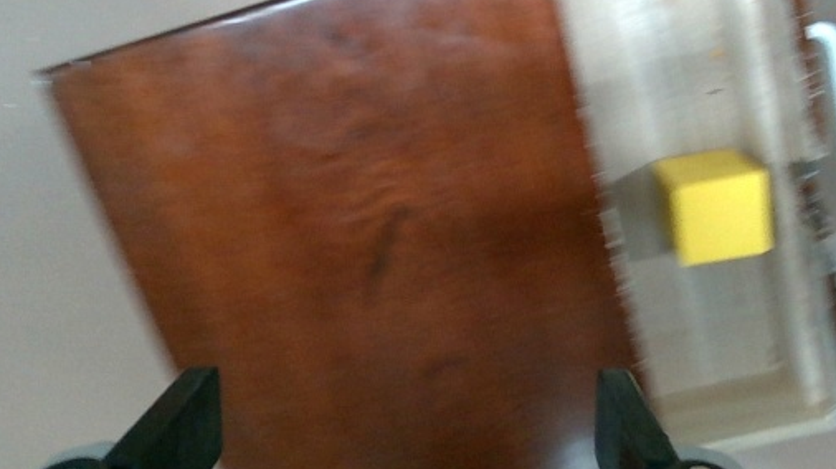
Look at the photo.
Can I get the width of the yellow block (cm)? Roughly is fine. Number only.
=> 5
